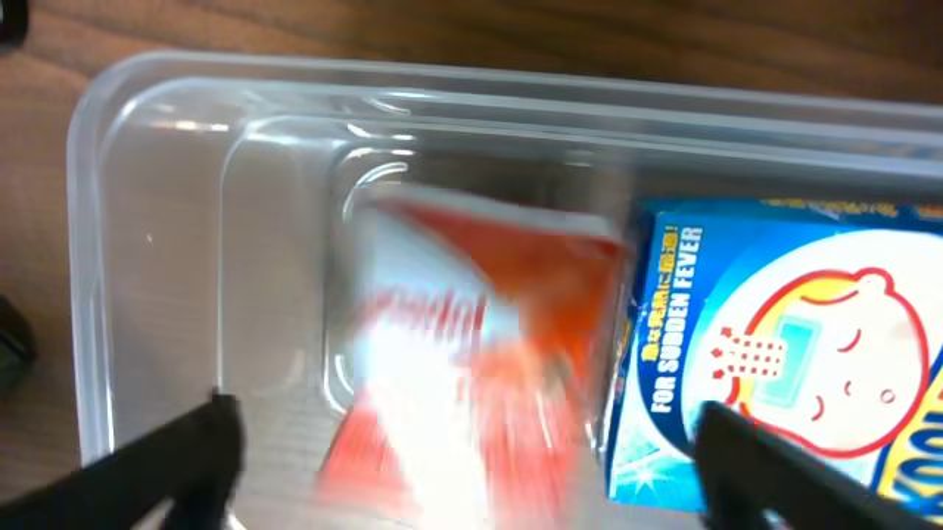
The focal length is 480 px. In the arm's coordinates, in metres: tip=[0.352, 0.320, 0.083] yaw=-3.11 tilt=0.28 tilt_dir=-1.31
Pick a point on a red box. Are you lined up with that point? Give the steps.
Red box: pixel (472, 354)
Going straight down, the gripper lands at: (479, 347)
Error right in the picture ≈ -0.002 m
Error up in the picture ≈ -0.002 m
Picture right, in the arm's axes = (cos(yaw), sin(yaw)) = (cos(-3.11), sin(-3.11)) = (-1.000, -0.032)
Picture up, in the arm's axes = (-sin(yaw), cos(yaw)) = (0.032, -1.000)
Move = error right * picture right + error up * picture up = -0.002 * (-1.000, -0.032) + (-0.002) * (0.032, -1.000) = (0.002, 0.002) m
Goal = tip + move = (0.352, 0.320) + (0.002, 0.002) = (0.354, 0.322) m
Distance to move = sqrt(0.002^2 + 0.002^2) = 0.003 m
Lined up (within 0.02 m)? 0.003 < 0.02, so yes
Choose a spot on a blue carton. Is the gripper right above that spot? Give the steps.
Blue carton: pixel (797, 324)
Going straight down, the gripper lands at: (479, 347)
Error right in the picture ≈ 0.096 m
Error up in the picture ≈ 0.009 m
Picture right, in the arm's axes = (cos(yaw), sin(yaw)) = (cos(-3.11), sin(-3.11)) = (-1.000, -0.032)
Picture up, in the arm's axes = (-sin(yaw), cos(yaw)) = (0.032, -1.000)
Move = error right * picture right + error up * picture up = 0.096 * (-1.000, -0.032) + 0.009 * (0.032, -1.000) = (-0.096, -0.012) m
Goal = tip + move = (0.352, 0.320) + (-0.096, -0.012) = (0.256, 0.308) m
Distance to move = sqrt((-0.096)^2 + (-0.012)^2) = 0.097 m
Lined up (within 0.02 m)? 0.097 >= 0.02, so no
